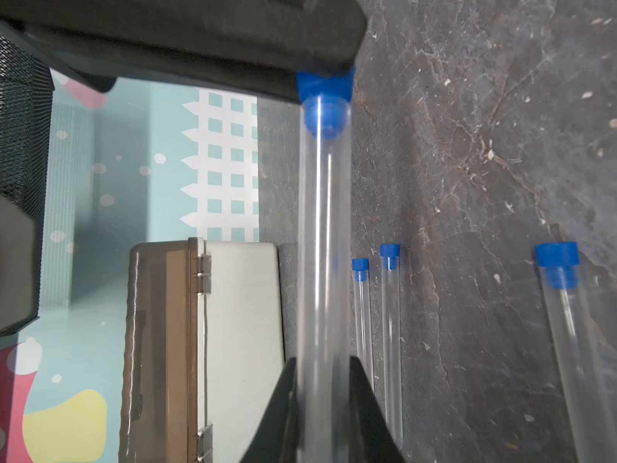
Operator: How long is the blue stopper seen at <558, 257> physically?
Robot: 0.8 in
